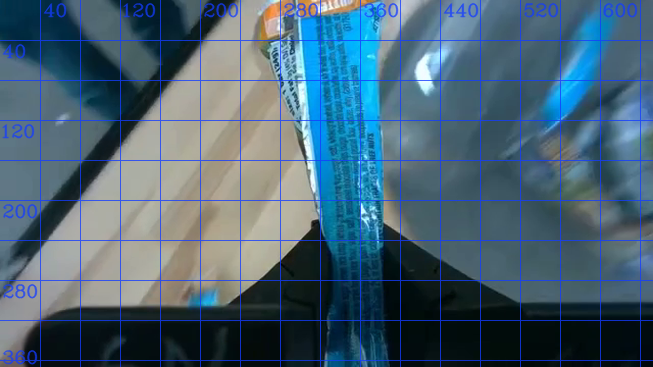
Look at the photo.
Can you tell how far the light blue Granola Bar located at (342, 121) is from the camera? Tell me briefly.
Roughly 0.081 m.

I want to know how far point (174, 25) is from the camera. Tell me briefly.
Depth: 0.330 m.

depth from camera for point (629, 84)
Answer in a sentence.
The camera is 0.288 m from point (629, 84).

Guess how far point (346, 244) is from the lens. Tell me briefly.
0.082 m or so.

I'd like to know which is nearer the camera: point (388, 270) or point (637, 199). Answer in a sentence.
It's point (388, 270).

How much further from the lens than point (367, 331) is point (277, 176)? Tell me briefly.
Around 0.198 m, I think.

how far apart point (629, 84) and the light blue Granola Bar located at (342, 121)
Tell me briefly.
Approximately 0.342 m.

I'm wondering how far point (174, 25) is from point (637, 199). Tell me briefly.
Straight line: 0.434 m.

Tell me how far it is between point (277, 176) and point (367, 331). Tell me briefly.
Straight line: 0.208 m.

